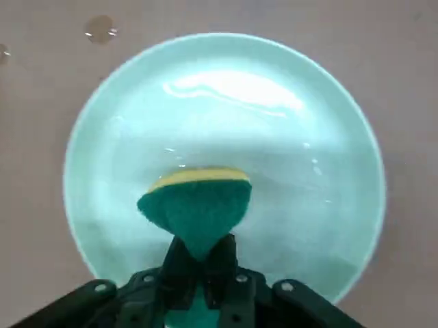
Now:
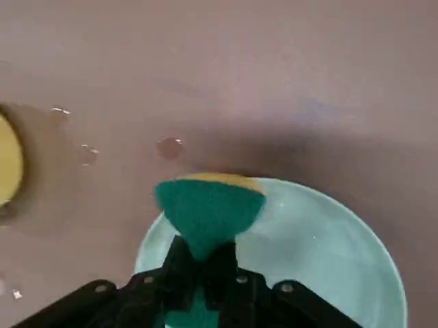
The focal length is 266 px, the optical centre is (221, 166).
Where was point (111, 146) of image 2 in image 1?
[24, 37]
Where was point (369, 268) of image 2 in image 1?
[341, 143]
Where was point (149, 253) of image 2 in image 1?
[80, 161]
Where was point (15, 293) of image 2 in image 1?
out of view
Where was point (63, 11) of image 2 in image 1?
out of view
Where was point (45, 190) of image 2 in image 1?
out of view
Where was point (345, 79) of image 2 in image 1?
out of view
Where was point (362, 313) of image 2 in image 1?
[338, 202]
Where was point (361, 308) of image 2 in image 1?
[336, 196]
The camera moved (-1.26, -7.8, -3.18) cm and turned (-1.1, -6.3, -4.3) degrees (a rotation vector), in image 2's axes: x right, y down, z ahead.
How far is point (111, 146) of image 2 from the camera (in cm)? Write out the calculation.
Same point in image 1: (24, 37)
Lens distortion: small
Without the rotation = (24, 37) rotated by (1.1, 6.3, 4.3) degrees = (74, 27)
Shift in y = 27 - 146 = -119 px
Pixels from centre = 27 - 166 = -139 px
Depth = (focal length × move down - pixels from centre × move ahead) / shift = (266 × (-7.8) - (-139) × (-3.18)) / (-119) = (-2074.8 - 442.02) / (-119) = -2516.82 / (-119) = 21.1 cm
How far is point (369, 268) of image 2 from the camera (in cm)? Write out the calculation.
Same point in image 1: (341, 143)
Lens distortion: small
Without the rotation = (341, 143) rotated by (1.1, 6.3, 4.3) degrees = (380, 147)
Shift in y = 147 - 268 = -121 px
Pixels from centre = 147 - 166 = -19 px
Depth = (focal length × move down - pixels from centre × move ahead) / shift = (266 × (-7.8) - (-19) × (-3.18)) / (-121) = (-2074.8 - 60.42) / (-121) = -2135.22 / (-121) = 17.6 cm
